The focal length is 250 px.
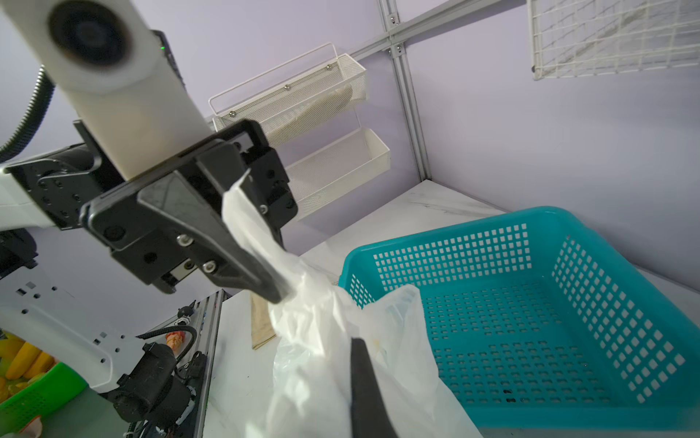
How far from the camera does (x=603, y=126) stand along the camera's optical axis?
33.9 centimetres

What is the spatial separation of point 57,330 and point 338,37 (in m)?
0.715

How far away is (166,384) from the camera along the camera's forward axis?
1.369ft

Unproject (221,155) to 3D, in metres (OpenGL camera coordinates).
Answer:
(-0.065, 0.027, -0.128)

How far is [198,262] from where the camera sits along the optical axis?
0.135 meters

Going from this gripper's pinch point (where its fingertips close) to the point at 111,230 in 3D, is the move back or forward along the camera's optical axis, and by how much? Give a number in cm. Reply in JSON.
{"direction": "forward", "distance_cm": 2.2}

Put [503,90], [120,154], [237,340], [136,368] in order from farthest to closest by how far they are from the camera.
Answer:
[237,340] → [503,90] → [136,368] → [120,154]

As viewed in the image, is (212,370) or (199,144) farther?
(212,370)

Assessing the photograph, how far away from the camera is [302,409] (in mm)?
64

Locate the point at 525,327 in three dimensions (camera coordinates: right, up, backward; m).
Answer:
(0.256, -0.155, -0.350)

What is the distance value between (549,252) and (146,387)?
2.146 ft

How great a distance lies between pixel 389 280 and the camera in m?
0.471

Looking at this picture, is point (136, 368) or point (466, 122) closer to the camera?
point (136, 368)

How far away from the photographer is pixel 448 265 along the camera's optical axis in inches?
17.07

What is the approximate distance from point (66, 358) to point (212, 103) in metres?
0.479

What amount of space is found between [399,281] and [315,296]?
0.401 m

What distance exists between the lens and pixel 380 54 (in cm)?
65.8

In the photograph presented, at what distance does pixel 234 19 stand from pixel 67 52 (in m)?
0.572

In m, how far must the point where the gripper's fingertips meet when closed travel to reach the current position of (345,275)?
0.335

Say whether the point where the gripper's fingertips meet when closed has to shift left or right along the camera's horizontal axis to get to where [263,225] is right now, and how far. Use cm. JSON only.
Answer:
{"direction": "left", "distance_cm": 3.2}

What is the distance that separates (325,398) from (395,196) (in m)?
0.777

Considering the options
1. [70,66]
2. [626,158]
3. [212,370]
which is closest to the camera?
[70,66]

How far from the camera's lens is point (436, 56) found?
0.558 meters

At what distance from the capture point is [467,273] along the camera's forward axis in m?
0.431

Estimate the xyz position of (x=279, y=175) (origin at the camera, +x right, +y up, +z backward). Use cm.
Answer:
(-4.9, 2.5, -17.9)

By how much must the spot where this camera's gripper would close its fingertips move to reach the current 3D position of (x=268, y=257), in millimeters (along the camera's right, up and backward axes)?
(-29, 34, -1)

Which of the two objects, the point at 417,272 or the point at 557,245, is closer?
the point at 557,245
